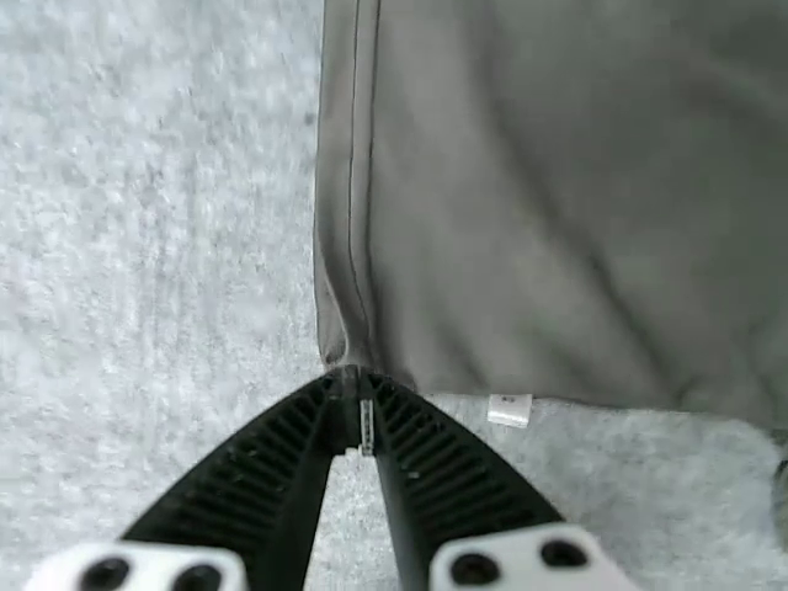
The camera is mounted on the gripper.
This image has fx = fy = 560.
gripper aperture needed for the small white tag seen at (507, 410), in cm?
Answer:
Close to 1.7 cm.
Where along the depth axis is the bunched hem seen at (339, 351), counting from the camera, in cm?
Answer:
About 21.0 cm.
Estimate the distance that separates the bunched hem seen at (339, 351) and the small white tag seen at (507, 410). In cm, please.
Answer:
I'd say 7.1 cm.
